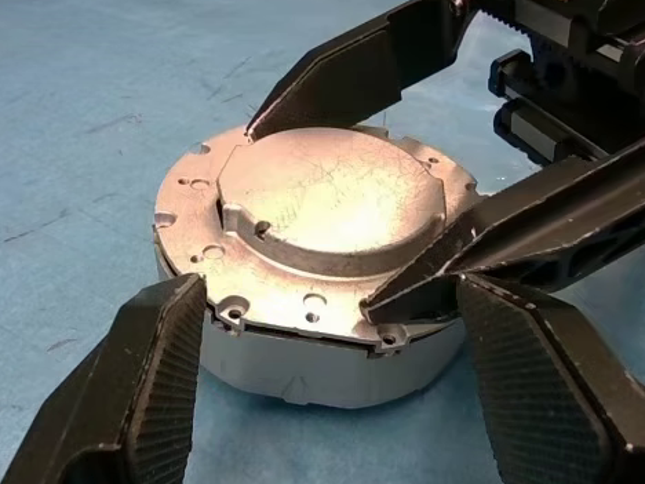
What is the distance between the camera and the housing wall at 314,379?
~134 mm

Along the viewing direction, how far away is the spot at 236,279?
~129 mm

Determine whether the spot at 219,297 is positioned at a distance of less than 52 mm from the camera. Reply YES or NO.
NO

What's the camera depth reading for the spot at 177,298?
~86 mm

